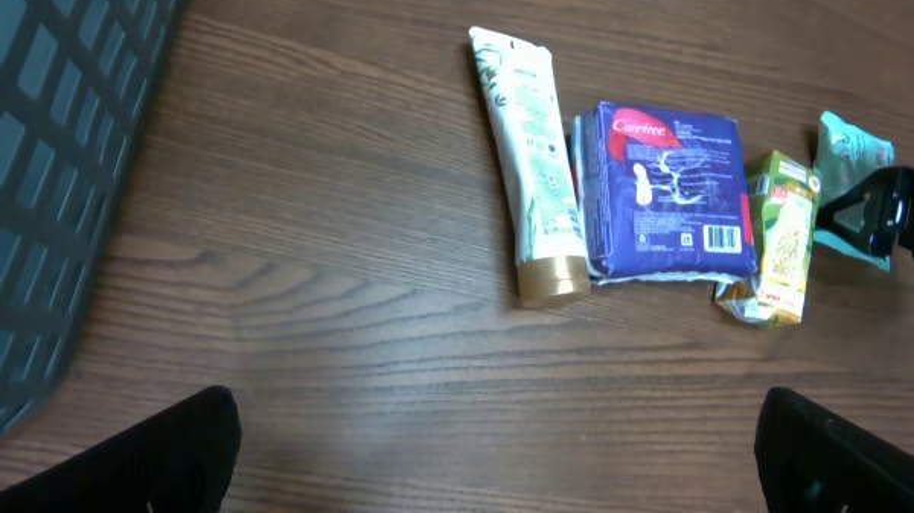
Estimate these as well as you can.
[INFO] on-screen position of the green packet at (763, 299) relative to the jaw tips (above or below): above
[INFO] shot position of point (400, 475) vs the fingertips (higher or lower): lower
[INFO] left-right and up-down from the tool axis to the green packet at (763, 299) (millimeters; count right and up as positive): [206, -131]
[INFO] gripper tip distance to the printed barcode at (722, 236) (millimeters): 306
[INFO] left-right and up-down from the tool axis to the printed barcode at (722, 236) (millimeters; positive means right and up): [166, -80]
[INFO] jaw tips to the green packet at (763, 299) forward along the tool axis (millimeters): 243
